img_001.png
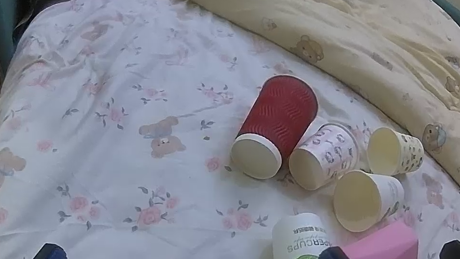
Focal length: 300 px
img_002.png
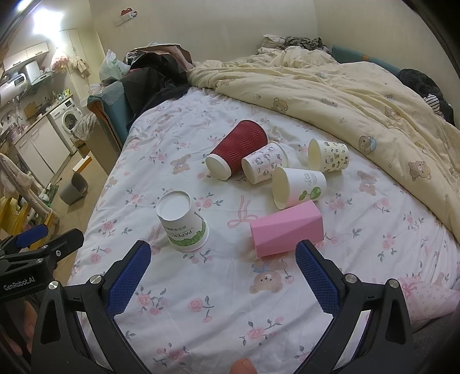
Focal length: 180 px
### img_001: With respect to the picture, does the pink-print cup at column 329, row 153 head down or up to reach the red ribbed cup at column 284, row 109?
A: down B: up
B

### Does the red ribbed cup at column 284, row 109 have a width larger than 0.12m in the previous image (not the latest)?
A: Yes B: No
B

